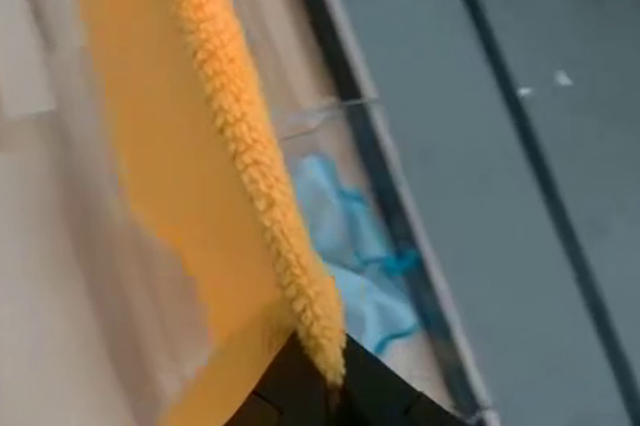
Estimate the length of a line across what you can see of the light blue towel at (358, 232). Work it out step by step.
Actual size ≈ 16.8 cm
Opposite edges: (330, 160), (399, 336)
Size in the image = √((399 - 330)² + (336 - 160)²) = 189 px
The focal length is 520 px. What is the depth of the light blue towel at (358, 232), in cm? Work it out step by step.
Distance from the camera = focal length · actual size / size in the image = 520 · 16.8 / 189 = 46.2 cm
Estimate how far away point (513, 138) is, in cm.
165.2
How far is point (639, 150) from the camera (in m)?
1.792
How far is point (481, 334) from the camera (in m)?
1.511
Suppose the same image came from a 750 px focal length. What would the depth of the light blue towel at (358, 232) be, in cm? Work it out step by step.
Distance from the camera = focal length · actual size / size in the image = 750 · 16.8 / 189 = 66.7 cm
